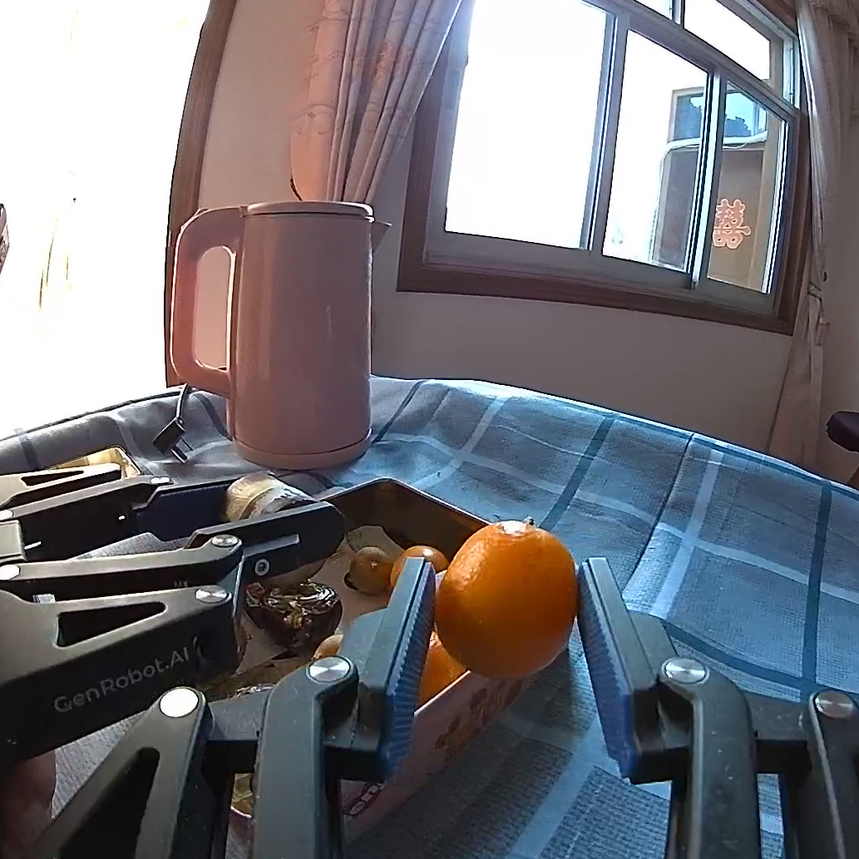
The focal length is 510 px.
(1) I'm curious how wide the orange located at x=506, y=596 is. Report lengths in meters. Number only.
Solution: 0.032
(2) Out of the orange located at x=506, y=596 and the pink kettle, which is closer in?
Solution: orange
